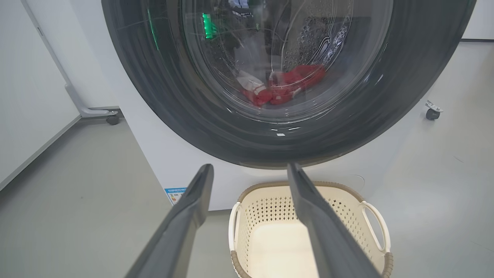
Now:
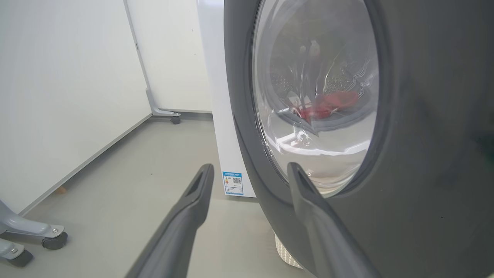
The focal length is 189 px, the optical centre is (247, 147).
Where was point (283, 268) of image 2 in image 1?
out of view
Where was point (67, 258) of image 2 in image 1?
out of view
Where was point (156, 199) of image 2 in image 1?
[86, 236]
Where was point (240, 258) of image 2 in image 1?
out of view
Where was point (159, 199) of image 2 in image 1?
[90, 236]
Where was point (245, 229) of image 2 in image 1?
[209, 254]
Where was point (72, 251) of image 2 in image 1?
out of view
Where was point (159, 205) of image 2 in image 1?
[90, 245]
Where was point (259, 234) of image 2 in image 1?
[228, 257]
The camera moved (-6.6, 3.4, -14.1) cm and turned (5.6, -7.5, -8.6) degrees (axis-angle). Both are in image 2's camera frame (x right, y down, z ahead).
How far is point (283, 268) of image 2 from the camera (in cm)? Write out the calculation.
Match in image 1: out of view, so can't triangulate
Depth by eye ≈ 49.1 cm
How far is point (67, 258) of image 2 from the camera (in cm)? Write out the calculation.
Match in image 1: out of view, so can't triangulate
Depth by eye ≈ 42.3 cm
